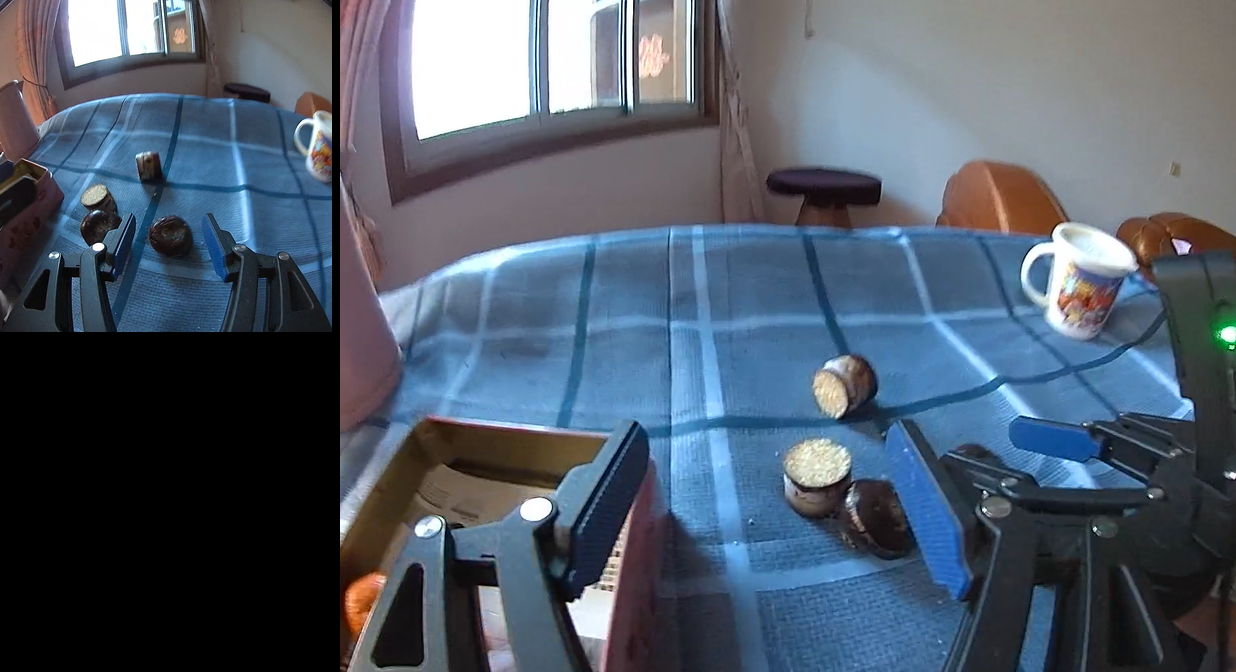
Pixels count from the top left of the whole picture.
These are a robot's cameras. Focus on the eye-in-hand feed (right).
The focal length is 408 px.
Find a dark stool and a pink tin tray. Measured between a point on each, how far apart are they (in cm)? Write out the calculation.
Dark stool: pixel (822, 191), depth: about 194.0 cm
Pink tin tray: pixel (636, 584), depth: about 12.5 cm
Difference across the image: about 81.5 cm
Depth difference = 194.0 - 12.5 = 181.5 cm
Distance = sqrt(difference across the image^2 + depth difference^2) = sqrt(81.5^2 + 181.5^2) = 199.0 cm
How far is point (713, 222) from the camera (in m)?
2.362
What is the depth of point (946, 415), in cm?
25.3
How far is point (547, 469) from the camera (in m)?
0.191
